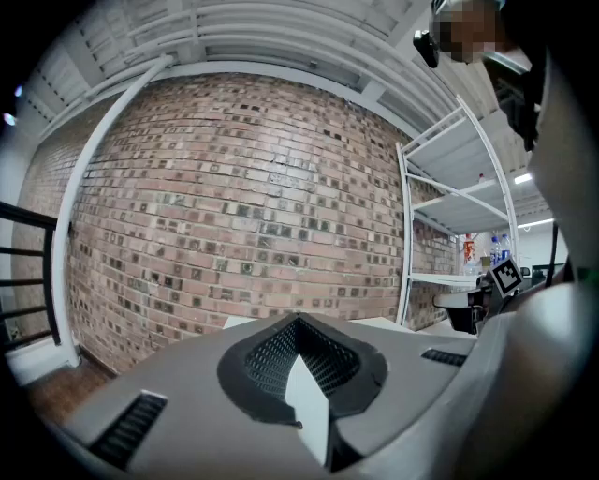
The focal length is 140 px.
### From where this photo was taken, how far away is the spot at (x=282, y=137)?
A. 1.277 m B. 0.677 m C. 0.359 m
B

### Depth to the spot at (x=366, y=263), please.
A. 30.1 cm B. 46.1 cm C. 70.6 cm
C

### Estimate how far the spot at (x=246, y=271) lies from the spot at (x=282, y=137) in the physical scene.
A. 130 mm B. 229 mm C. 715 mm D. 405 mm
C

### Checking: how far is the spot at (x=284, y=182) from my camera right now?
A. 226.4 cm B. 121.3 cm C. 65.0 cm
C

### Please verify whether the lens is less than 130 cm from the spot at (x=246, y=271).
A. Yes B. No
A

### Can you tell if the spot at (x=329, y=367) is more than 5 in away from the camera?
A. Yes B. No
B

